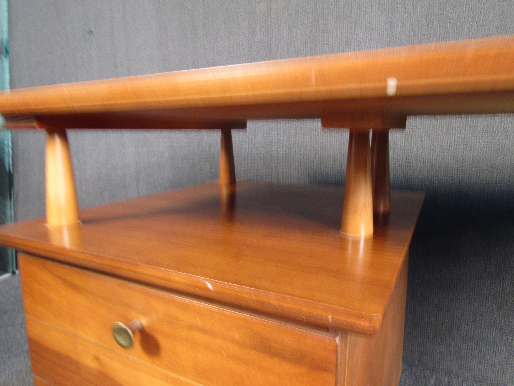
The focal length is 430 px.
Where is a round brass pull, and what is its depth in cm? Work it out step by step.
Position in the image: (126, 332)
Opposite edges: (116, 341), (138, 320)
Span in pixels = sqrt((138 - 116)^2 + (341 - 320)^2) = 30 px
True span ≈ 3.3 cm
Depth = focal length * true span / span in pixels = 430 * 3.3 / 30 = 47.3 cm
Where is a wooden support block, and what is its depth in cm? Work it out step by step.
Position in the image: (358, 187)
Opposite edges: (357, 238), (359, 128)
Span in pixels = sqrt((359 - 357)^2 + (238 - 128)^2) = 110 px
True span ≈ 12.2 cm
Depth = focal length * true span / span in pixels = 430 * 12.2 / 110 = 47.7 cm
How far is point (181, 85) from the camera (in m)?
0.395
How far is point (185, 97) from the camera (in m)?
0.397
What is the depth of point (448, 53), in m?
0.310
